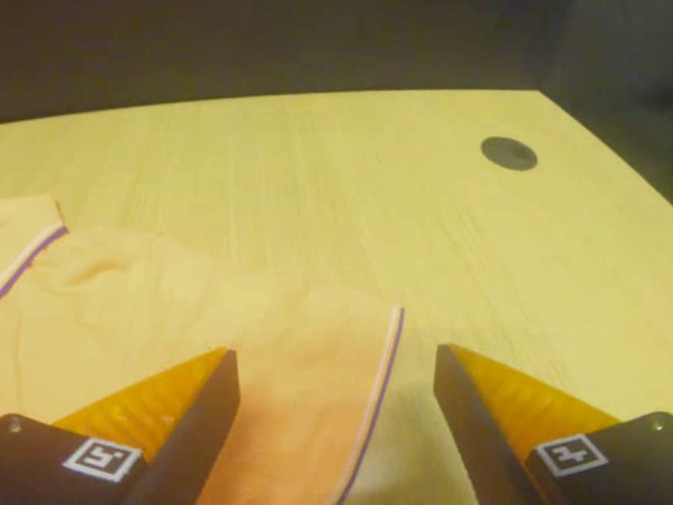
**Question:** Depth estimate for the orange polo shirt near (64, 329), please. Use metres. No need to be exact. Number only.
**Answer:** 0.18

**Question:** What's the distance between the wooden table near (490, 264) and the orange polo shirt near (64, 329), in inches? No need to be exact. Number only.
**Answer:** 9

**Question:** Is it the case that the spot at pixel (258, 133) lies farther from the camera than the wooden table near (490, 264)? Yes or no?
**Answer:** Yes.

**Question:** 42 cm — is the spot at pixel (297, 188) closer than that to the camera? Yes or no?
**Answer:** Yes.

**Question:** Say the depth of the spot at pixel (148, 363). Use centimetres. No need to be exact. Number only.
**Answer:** 17

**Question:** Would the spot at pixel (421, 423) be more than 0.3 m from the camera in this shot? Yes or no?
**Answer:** No.

